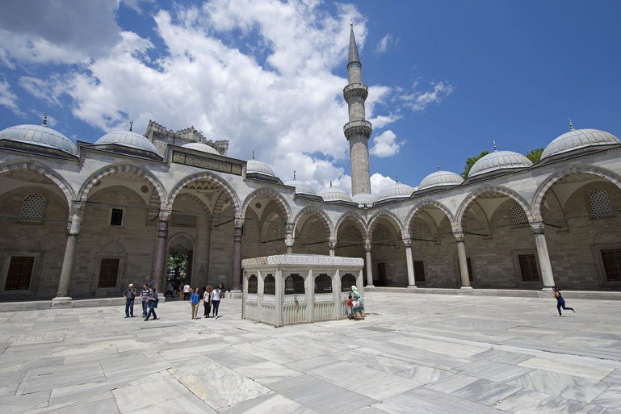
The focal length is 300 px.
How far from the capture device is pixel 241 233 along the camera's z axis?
1578 centimetres

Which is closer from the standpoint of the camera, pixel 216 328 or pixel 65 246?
pixel 216 328

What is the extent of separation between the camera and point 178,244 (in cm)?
1842

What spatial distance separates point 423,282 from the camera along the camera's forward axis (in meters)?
22.6

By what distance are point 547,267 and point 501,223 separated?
600cm

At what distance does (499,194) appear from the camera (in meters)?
17.9

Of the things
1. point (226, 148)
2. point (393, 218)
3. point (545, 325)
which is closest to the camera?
point (545, 325)

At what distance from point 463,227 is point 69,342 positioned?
69.5 ft

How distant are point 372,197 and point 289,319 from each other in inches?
727

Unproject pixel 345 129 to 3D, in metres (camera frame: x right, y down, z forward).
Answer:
(3.18, -7.12, 27.72)

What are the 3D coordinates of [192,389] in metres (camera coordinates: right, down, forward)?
(-1.23, 1.90, 3.15)

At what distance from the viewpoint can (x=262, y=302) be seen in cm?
754

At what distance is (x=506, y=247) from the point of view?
18715 millimetres

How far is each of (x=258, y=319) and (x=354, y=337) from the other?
9.76ft

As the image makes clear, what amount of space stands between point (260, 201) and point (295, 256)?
13800mm

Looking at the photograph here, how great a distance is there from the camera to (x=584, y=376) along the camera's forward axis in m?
3.32

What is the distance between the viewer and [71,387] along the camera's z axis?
10.7 ft

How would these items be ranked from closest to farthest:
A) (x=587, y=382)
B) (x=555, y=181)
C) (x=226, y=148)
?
(x=587, y=382)
(x=555, y=181)
(x=226, y=148)

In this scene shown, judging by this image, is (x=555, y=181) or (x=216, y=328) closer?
(x=216, y=328)

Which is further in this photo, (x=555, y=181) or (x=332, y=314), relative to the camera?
(x=555, y=181)

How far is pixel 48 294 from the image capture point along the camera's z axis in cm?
1435

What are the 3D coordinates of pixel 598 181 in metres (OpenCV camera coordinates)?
(14.45, -1.29, 15.20)

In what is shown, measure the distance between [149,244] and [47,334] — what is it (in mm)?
11205
